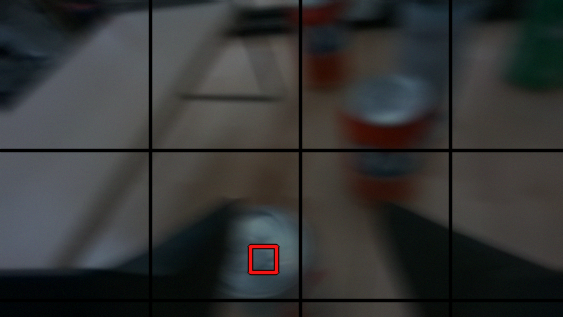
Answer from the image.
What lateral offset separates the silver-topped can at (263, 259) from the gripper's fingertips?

left: 2.2 cm

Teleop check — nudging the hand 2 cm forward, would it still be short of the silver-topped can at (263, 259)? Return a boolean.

true

